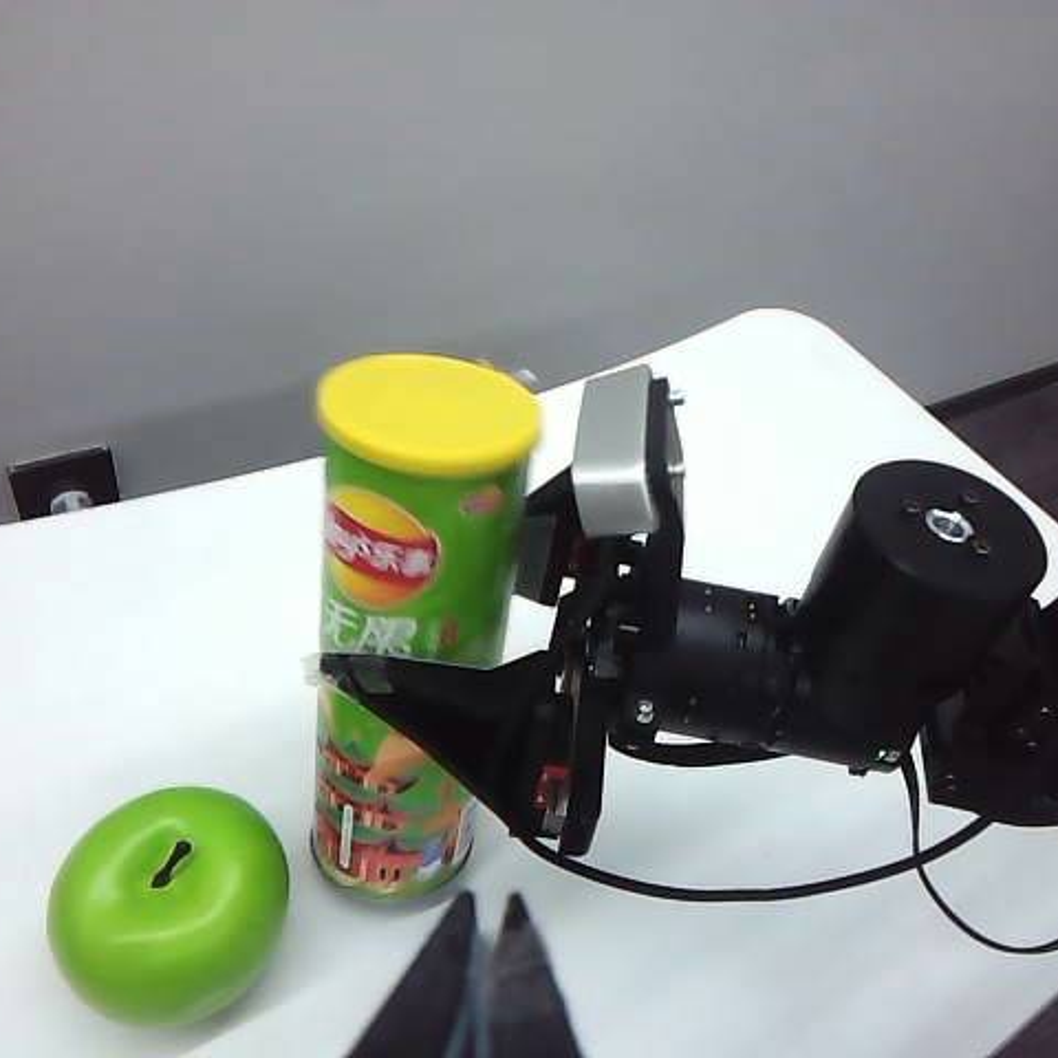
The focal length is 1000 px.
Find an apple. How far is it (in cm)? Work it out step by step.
Location: (164, 915)
Edges: (93, 828), (249, 984)
Span in the image = √((249 - 93)² + (984 - 828)²) = 221 px
Physical span ≈ 7.6 cm
Distance from the camera = focal length × physical span / span in the image = 1000 × 7.6 / 221 = 34.4 cm
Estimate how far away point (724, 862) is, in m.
0.457
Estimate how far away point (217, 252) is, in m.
0.851
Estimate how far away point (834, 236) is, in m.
1.302
